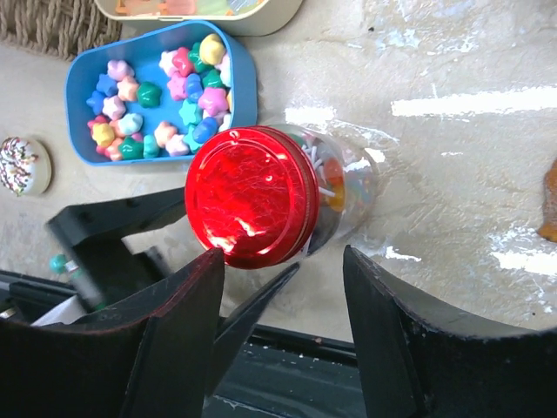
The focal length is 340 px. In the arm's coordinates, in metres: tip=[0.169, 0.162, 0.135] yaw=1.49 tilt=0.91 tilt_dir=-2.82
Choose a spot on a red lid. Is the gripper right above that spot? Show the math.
Red lid: at (252, 192)
Spot straight below the gripper: (282, 255)
Gap right in the image ≈ -0.010 m
Gap up in the image ≈ 0.027 m
Image right, in the arm's axes = (cos(yaw), sin(yaw)) = (cos(1.49), sin(1.49)) = (0.081, 0.997)
Image up, in the arm's axes = (-sin(yaw), cos(yaw)) = (-0.997, 0.081)
Move = gap right × image right + gap up × image up = -0.010 × (0.081, 0.997) + 0.027 × (-0.997, 0.081) = (-0.028, -0.008) m
Goal = tip + move = (0.169, 0.162) + (-0.028, -0.008) = (0.141, 0.154) m
Length of the move = √((-0.028)² + (-0.008)²) = 0.029 m
Lined up (within 0.02 m)? 0.029 ≥ 0.02, so no
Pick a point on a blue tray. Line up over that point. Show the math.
Blue tray: at (140, 51)
Spot straight below the gripper: (282, 255)
Gap right in the image ≈ -0.185 m
Gap up in the image ≈ 0.151 m
Image right, in the arm's axes = (cos(yaw), sin(yaw)) = (cos(1.49), sin(1.49)) = (0.081, 0.997)
Image up, in the arm's axes = (-sin(yaw), cos(yaw)) = (-0.997, 0.081)
Move = gap right × image right + gap up × image up = -0.185 × (0.081, 0.997) + 0.151 × (-0.997, 0.081) = (-0.166, -0.172) m
Goal = tip + move = (0.169, 0.162) + (-0.166, -0.172) = (0.003, -0.010) m
Length of the move = √((-0.166)² + (-0.172)²) = 0.239 m
Already lined up (within 0.02 m)? 0.239 ≥ 0.02, so no
